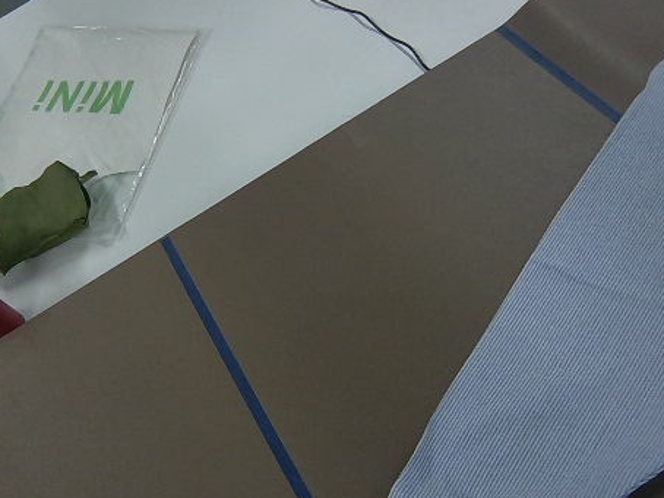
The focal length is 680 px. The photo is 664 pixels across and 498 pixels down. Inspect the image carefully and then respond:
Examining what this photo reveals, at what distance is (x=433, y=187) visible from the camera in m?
0.617

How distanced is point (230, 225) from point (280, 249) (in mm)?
60

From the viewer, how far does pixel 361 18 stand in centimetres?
91.4

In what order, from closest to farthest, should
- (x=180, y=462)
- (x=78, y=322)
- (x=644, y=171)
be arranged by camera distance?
(x=180, y=462), (x=644, y=171), (x=78, y=322)

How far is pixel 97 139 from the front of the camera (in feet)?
2.963

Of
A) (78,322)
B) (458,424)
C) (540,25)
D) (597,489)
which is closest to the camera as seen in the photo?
(597,489)

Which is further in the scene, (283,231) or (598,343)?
(283,231)

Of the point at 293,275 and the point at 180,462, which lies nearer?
the point at 180,462

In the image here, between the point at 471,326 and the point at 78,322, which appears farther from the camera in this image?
the point at 78,322

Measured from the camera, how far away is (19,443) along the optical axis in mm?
571

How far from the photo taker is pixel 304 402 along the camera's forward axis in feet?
1.761

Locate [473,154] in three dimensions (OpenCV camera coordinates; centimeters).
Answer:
(12.7, -8.6, 62.7)

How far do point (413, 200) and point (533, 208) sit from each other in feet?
0.333

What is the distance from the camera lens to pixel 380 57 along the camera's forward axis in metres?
0.870

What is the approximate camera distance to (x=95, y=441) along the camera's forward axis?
55.7cm

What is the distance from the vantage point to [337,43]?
901 millimetres

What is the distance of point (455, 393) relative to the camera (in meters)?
0.513

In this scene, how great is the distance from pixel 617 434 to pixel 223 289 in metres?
0.335

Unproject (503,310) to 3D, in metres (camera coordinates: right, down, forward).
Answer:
(0.135, 0.048, 0.542)

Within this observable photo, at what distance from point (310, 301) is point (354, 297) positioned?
3.8 cm

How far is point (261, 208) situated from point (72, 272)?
290 mm

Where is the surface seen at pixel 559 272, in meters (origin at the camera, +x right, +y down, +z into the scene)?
(0.179, 0.019, 0.547)

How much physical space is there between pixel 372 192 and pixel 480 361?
0.622 feet
